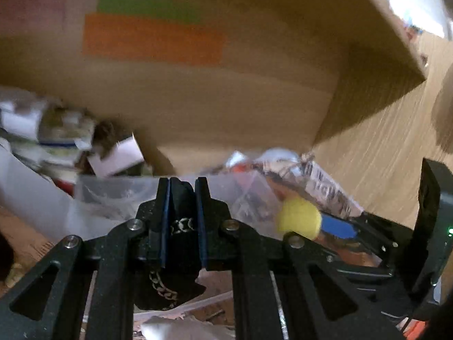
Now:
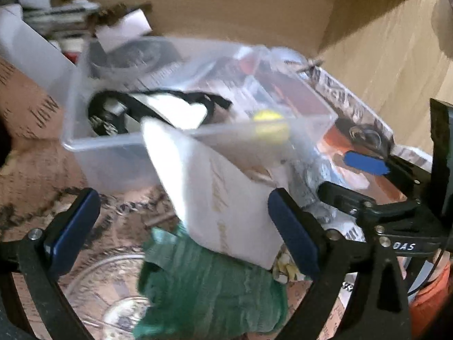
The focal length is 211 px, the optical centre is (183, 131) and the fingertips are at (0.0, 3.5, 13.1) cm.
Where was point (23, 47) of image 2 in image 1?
[16, 185]
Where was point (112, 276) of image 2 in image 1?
out of view
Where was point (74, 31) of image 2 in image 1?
[66, 168]
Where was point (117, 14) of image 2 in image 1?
[110, 138]
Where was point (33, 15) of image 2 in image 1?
[22, 147]
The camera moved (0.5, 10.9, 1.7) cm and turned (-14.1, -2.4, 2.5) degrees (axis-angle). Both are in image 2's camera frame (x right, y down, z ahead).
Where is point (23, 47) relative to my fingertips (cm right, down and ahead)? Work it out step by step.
Same point in image 1: (16, 185)
Lens distortion: too large to triangulate
Estimated depth ≈ 16.2 cm
Right of the camera ≈ -17.0 cm
Down from the camera ≈ -8.9 cm
Offset = (right, down, depth) − fingertips = (-17.0, -8.9, 16.2) − (0.0, 3.5, 13.1) = (-17.0, -12.4, 3.1) cm
Between the fingers? no
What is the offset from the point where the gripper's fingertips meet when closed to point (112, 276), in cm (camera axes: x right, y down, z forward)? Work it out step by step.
Same point in image 1: out of view, so can't triangulate
Estimated depth ≈ 12.0 cm
Right of the camera ≈ -5.2 cm
Down from the camera ≈ 10.5 cm
Offset = (right, down, depth) − fingertips = (-5.2, 10.5, 12.0) − (0.0, 3.5, 13.1) = (-5.2, 7.0, -1.1) cm
Between the fingers? no
